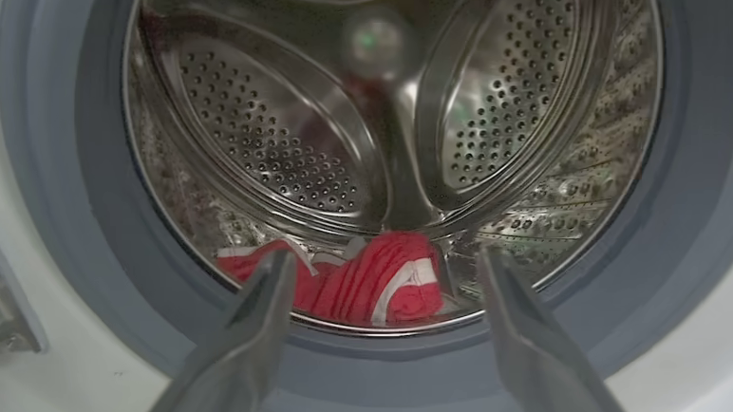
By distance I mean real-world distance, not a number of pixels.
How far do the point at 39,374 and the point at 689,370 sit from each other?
0.380 m

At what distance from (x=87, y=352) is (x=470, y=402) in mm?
217

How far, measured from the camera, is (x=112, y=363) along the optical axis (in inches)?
10.14

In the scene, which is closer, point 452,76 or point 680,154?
point 680,154

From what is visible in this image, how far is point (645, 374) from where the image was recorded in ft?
0.888

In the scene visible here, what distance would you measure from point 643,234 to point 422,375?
0.165m

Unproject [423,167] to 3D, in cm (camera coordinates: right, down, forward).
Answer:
(7.7, -5.1, 63.1)

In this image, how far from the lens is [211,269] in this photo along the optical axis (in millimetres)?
331

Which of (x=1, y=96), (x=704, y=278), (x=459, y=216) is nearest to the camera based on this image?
(x=1, y=96)

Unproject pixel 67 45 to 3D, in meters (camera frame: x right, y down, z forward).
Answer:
(-0.110, -0.059, 0.181)

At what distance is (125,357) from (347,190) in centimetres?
41.9

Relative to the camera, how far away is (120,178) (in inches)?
9.77

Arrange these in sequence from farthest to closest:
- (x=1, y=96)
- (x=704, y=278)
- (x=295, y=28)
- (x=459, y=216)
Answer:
(x=459, y=216)
(x=295, y=28)
(x=704, y=278)
(x=1, y=96)

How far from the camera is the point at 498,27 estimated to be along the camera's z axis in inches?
21.79

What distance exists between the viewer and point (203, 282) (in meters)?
0.314

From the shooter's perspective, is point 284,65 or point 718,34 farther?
point 284,65

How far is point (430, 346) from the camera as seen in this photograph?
13.32 inches

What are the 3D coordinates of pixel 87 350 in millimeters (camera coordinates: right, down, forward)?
(-148, 77, 252)

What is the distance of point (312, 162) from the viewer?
632 mm

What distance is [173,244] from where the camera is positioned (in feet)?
1.006

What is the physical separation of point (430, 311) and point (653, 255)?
0.178 m

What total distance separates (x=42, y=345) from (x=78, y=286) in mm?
49

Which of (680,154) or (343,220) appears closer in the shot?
(680,154)
